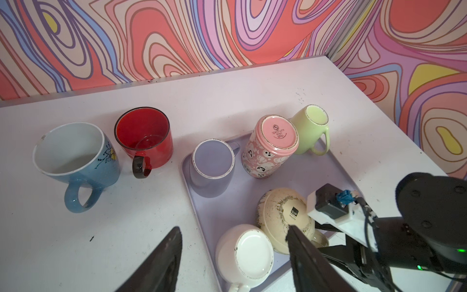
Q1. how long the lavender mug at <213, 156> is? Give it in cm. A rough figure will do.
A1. 11 cm

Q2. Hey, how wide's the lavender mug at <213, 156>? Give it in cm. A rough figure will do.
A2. 7 cm

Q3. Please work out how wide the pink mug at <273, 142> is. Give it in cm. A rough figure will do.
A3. 8 cm

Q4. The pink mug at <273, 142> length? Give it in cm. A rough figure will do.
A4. 13 cm

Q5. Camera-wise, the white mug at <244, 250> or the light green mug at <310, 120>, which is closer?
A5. The white mug

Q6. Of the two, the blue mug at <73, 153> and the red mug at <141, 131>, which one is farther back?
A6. The red mug

